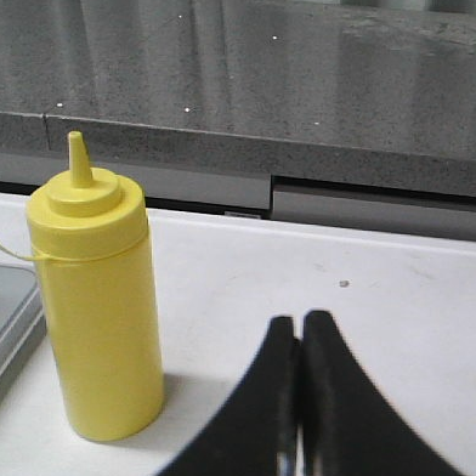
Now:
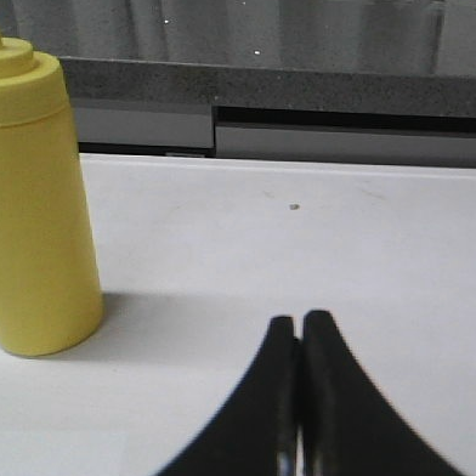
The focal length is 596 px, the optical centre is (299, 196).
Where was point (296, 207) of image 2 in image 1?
[347, 284]
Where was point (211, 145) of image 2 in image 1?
[268, 206]
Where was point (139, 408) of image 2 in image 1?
out of view
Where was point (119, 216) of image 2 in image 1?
[180, 285]
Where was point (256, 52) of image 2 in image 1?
[316, 123]
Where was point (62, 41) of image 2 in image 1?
[135, 103]
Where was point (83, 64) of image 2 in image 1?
[154, 132]
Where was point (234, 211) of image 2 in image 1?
[287, 286]
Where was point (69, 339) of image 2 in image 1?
[134, 426]
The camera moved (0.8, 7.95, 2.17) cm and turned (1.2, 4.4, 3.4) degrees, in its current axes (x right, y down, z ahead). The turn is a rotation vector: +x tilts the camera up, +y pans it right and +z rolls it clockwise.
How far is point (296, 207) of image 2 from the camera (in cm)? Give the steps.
In image 1: (347, 284)
Lens distortion: small
Corrected for the turn = (347, 284) rotated by (-1.2, -4.4, -3.4) degrees = (307, 295)
Parallax in y = 295 - 207 = 88 px
Pixels from centre = 295 - 196 = 99 px
Depth = (focal length · move down - pixels from centre · move ahead) / parallax = (596 · 7.95 - 99 · 2.17) / 88 = (4738.2 - 214.83) / 88 = 4523.37 / 88 = 51.4 cm
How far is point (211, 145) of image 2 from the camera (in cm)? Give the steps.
In image 1: (268, 206)
Lens distortion: small
Corrected for the turn = (268, 206) rotated by (-1.2, -4.4, -3.4) degrees = (223, 222)
Parallax in y = 222 - 145 = 77 px
Pixels from centre = 222 - 196 = 26 px
Depth = (focal length · move down - pixels from centre · move ahead) / parallax = (596 · 7.95 - 26 · 2.17) / 77 = (4738.2 - 56.42) / 77 = 4681.78 / 77 = 60.8 cm
